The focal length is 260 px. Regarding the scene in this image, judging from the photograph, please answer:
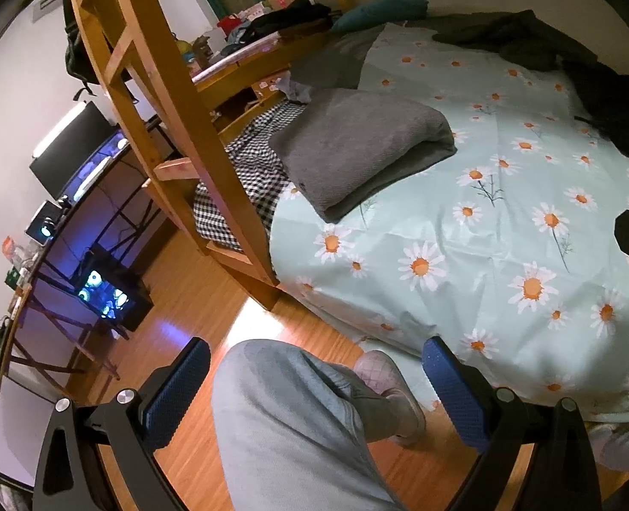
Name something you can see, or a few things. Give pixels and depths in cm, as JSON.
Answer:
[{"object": "folded grey garment", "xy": [360, 150], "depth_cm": 35.5}, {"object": "wooden bunk ladder", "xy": [185, 127], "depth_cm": 29.1}, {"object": "daisy-print sheet", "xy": [514, 225], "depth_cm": 26.4}]

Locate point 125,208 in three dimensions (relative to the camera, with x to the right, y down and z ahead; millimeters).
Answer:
(-1205, -319, 1353)

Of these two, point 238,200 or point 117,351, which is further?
point 117,351

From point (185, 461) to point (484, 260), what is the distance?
106.4 cm

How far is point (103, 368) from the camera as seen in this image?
3.625 ft

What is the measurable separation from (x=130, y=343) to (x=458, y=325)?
1.535 meters

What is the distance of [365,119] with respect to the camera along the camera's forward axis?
0.399 m

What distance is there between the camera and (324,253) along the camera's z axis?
1.281 feet

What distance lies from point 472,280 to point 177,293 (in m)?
1.323

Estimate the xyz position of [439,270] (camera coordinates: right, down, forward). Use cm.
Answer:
(15.2, 1.6, 29.8)

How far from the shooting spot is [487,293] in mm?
265

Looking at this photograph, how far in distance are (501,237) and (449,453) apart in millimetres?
555

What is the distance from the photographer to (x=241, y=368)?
0.231 m

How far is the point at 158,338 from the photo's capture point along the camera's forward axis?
1081 millimetres

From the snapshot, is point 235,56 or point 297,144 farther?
point 235,56

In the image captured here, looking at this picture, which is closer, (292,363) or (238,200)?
(292,363)

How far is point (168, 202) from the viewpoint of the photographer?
0.544m

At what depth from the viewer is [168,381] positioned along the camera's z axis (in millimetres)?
74
